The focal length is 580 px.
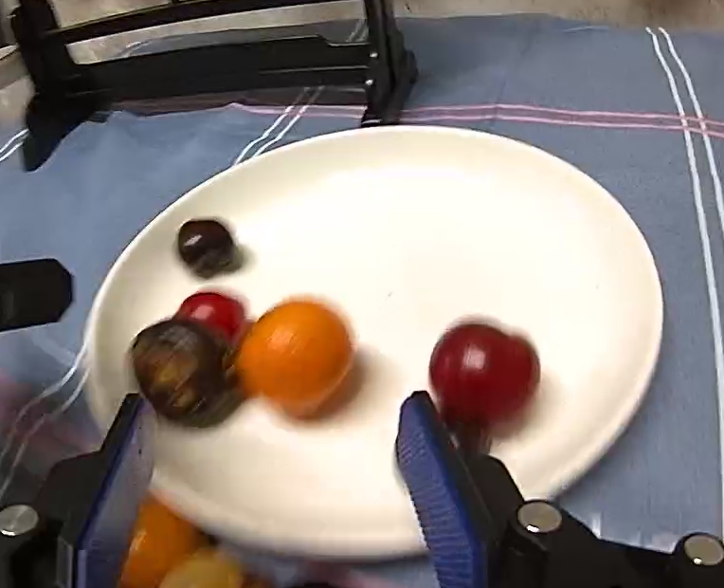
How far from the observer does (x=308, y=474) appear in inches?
8.27

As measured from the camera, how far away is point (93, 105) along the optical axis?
509mm

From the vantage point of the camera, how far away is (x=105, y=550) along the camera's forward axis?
7.7 centimetres

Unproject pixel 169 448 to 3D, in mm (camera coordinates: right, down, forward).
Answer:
(-74, 62, 215)

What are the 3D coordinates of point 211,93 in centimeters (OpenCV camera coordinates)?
(-13.8, -18.7, 50.9)

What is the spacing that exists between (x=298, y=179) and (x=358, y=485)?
0.633ft

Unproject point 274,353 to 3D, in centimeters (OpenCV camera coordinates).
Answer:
(-3.1, 2.1, 20.6)

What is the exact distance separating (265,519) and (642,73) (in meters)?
0.41

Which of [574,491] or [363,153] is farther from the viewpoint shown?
[363,153]

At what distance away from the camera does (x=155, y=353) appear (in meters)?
0.22

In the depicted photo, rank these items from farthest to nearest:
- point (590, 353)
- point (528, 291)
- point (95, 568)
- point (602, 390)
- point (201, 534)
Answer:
point (528, 291)
point (590, 353)
point (602, 390)
point (201, 534)
point (95, 568)

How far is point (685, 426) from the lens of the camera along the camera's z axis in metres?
0.20

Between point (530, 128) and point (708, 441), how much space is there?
0.788 ft

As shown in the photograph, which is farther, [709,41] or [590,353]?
[709,41]

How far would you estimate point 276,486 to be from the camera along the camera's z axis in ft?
0.68

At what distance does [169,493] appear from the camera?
0.584 ft

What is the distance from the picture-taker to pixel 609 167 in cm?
31.6

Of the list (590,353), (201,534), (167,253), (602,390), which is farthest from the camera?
(167,253)

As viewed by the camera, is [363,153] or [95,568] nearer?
[95,568]

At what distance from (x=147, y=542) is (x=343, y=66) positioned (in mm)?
362

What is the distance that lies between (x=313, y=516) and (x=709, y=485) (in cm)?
14.3

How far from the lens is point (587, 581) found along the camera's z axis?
0.07 m

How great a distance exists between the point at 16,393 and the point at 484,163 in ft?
0.92
